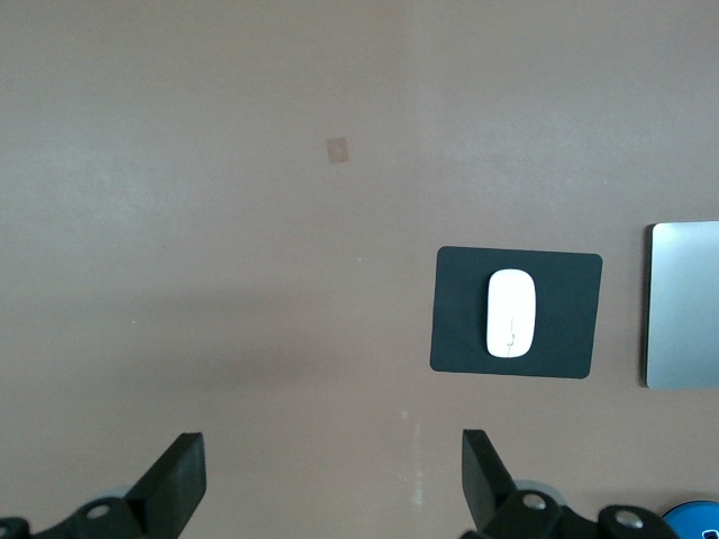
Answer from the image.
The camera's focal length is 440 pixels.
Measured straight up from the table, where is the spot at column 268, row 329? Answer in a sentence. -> The spot at column 268, row 329 is 0.0 cm above the table.
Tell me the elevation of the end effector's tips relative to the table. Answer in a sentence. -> The fingertips are 39.5 cm off the table.
